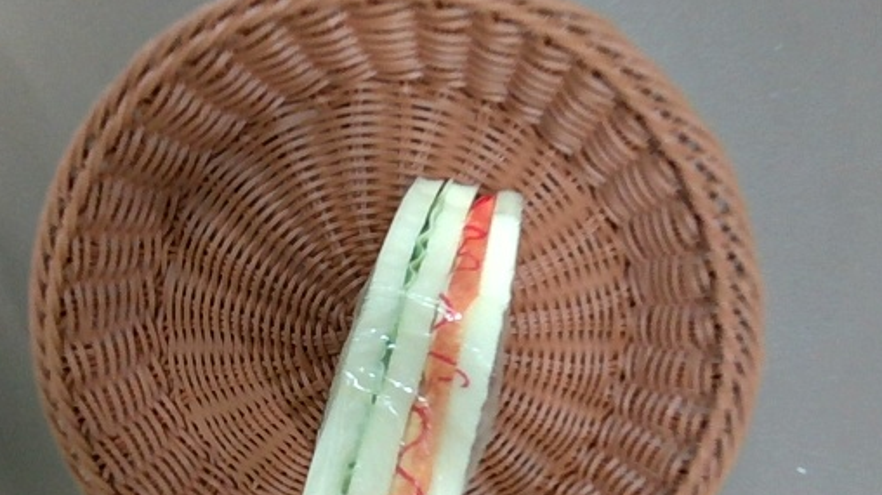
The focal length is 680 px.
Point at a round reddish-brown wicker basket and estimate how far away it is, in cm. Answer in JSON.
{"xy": [167, 271], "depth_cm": 31.6}
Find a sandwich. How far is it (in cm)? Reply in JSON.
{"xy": [415, 381], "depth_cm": 22.8}
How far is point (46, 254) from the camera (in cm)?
27.6
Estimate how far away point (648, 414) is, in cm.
29.4
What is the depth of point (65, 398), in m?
0.29
